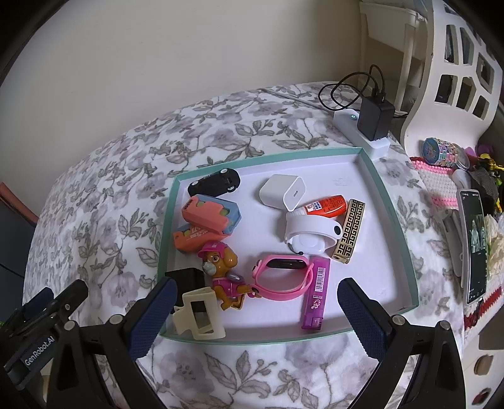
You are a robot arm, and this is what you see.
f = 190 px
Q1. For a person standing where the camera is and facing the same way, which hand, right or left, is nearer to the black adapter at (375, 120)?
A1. right

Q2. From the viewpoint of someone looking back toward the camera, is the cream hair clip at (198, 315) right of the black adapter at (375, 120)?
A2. yes

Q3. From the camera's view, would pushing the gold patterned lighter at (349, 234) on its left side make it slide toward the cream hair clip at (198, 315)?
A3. no

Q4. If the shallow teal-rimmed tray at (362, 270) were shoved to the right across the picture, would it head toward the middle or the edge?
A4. the edge

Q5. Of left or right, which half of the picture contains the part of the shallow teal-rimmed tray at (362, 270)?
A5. right

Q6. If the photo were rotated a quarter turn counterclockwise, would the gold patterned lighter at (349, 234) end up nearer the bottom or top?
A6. top

